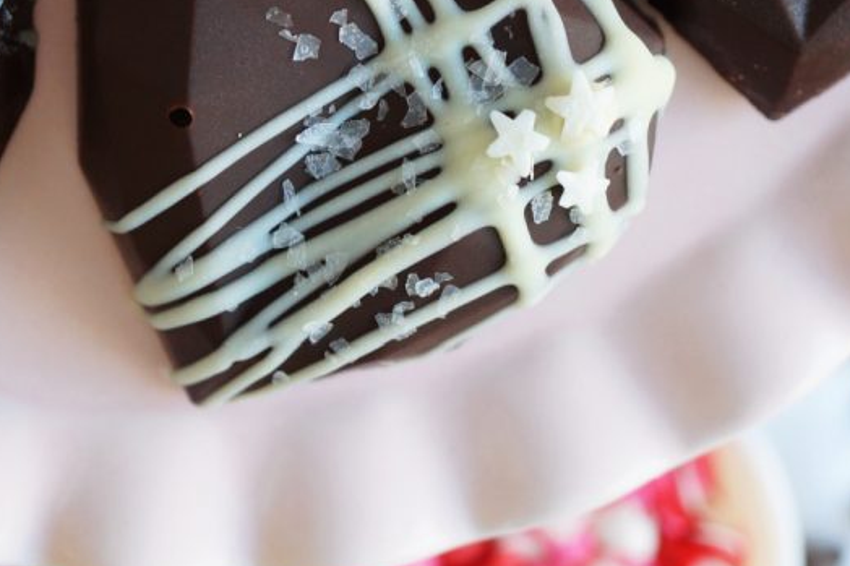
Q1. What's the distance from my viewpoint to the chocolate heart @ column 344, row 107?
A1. Approximately 279 mm

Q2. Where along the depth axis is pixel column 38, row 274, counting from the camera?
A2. Approximately 299 mm

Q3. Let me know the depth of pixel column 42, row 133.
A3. Approximately 297 mm

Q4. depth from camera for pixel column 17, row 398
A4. Approximately 301 mm

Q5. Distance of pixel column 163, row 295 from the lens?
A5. Approximately 284 mm

